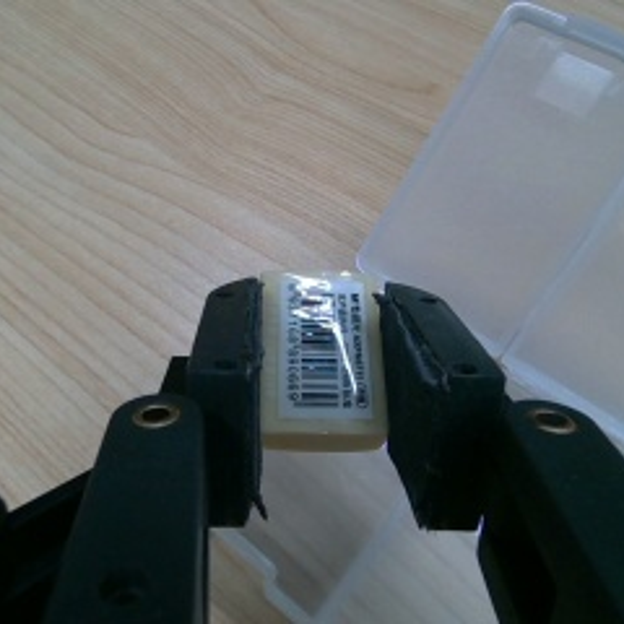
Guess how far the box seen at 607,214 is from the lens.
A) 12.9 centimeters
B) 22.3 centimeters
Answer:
A
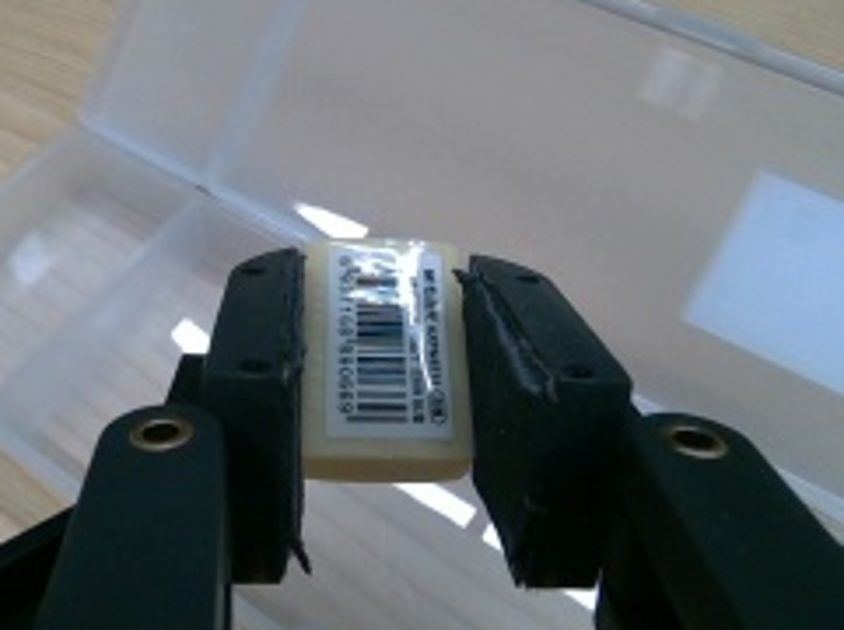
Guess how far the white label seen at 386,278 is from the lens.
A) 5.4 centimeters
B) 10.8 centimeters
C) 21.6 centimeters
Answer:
B
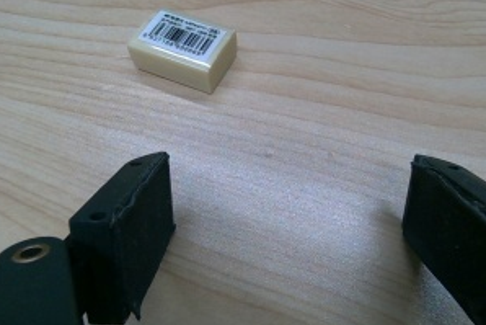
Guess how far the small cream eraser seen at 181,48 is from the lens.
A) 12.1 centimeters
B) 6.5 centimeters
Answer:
A
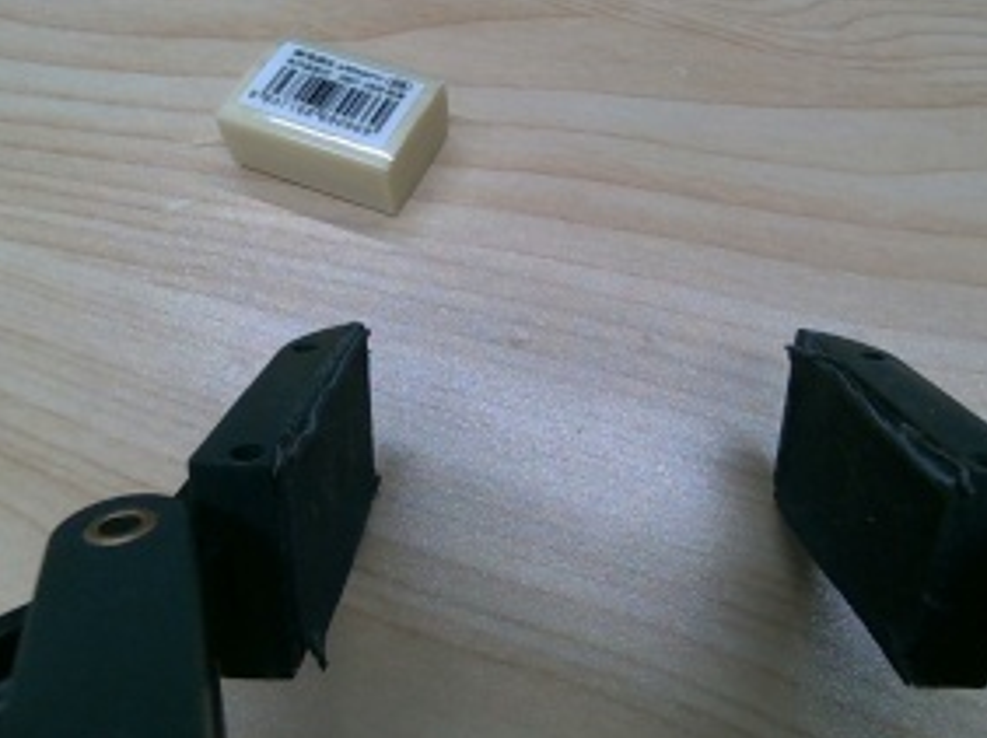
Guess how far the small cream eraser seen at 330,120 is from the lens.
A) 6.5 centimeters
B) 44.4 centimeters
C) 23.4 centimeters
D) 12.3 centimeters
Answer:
D
